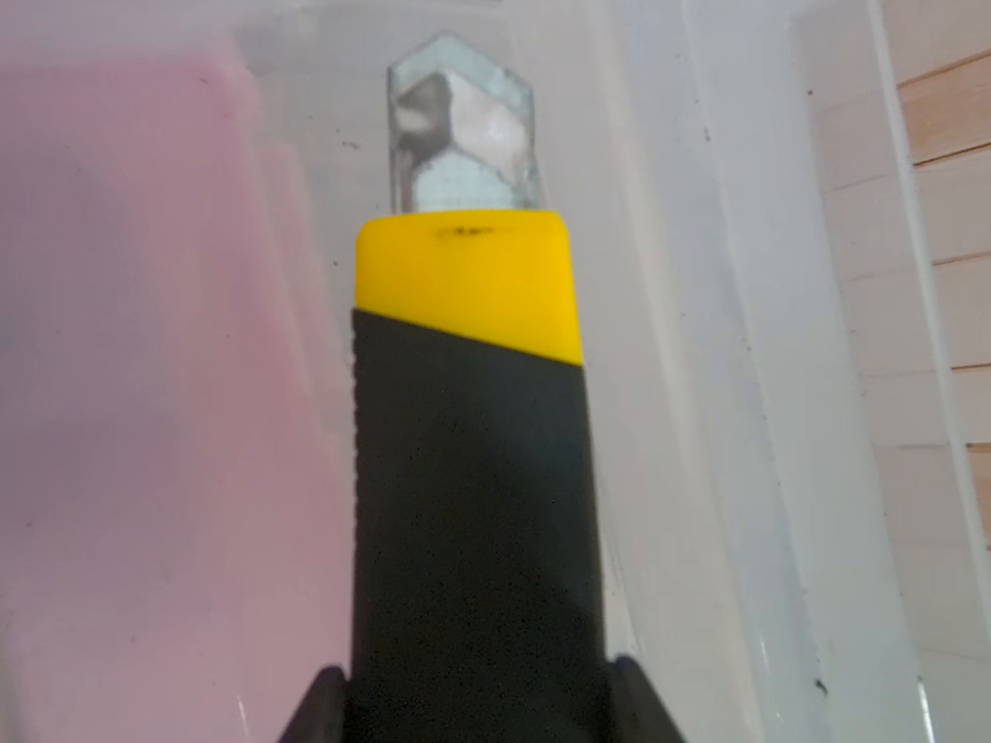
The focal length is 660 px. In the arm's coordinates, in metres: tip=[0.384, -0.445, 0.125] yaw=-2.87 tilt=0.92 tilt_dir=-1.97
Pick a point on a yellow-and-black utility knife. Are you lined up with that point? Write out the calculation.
Yellow-and-black utility knife: pixel (470, 533)
Going straight down, the gripper lands at: (215, 605)
Gap right in the picture ≈ -0.013 m, ignoring height (the point only appears right of the landing spot because of the viewpoint)
Gap up in the picture ≈ 0.023 m
Picture right, in the arm's axes = (cos(yaw), sin(yaw)) = (cos(-2.87), sin(-2.87)) = (-0.963, -0.268)
Picture up, in the arm's axes = (-sin(yaw), cos(yaw)) = (0.268, -0.963)
Move = gap right × picture right + gap up × picture up = -0.013 × (-0.963, -0.268) + 0.023 × (0.268, -0.963) = (0.019, -0.019) m
Target = tip + move = (0.384, -0.445) + (0.019, -0.019) = (0.403, -0.464) m
Length of the move = √(0.019² + (-0.019)²) = 0.027 m
Lined up (within 0.02 m)? 0.027 ≥ 0.02, so no
